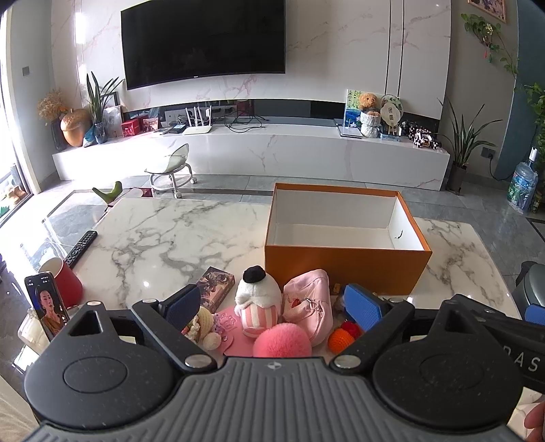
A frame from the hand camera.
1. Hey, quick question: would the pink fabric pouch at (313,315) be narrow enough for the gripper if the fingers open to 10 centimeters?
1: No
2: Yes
2
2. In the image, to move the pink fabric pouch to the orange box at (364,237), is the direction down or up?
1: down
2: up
2
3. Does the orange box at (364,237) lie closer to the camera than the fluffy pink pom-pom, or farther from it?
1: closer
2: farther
2
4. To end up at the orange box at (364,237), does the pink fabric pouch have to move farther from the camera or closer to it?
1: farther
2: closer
1
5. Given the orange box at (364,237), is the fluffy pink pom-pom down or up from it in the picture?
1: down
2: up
1
